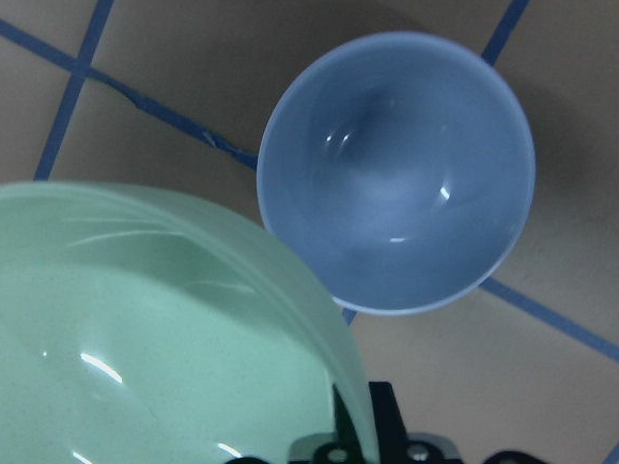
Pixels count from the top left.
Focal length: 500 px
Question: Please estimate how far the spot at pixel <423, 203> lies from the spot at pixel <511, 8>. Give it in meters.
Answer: around 0.134 meters

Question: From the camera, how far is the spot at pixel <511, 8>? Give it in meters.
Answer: around 0.309 meters

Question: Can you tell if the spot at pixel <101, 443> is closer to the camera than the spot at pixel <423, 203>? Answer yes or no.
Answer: yes

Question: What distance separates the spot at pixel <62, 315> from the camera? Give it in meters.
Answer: around 0.171 meters

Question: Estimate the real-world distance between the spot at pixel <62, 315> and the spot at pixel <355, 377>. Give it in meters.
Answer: around 0.103 meters

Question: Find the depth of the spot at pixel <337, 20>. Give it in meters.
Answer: around 0.319 meters

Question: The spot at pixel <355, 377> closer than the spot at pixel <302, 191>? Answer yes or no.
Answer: yes

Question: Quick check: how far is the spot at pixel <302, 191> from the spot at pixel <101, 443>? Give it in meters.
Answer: around 0.183 meters

